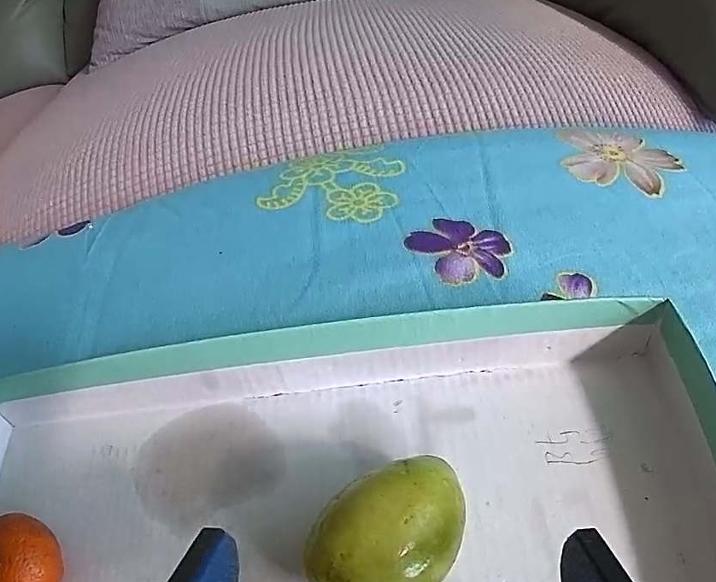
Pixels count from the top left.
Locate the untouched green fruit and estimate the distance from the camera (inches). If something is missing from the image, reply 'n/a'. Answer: 386,538, 4.6 inches
